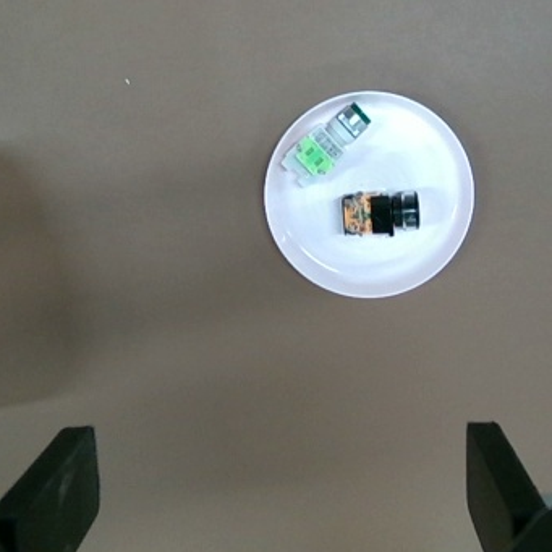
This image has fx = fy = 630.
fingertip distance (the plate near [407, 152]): 16.3 in.
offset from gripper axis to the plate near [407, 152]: 3.5 in to the right, then 2.5 in up.
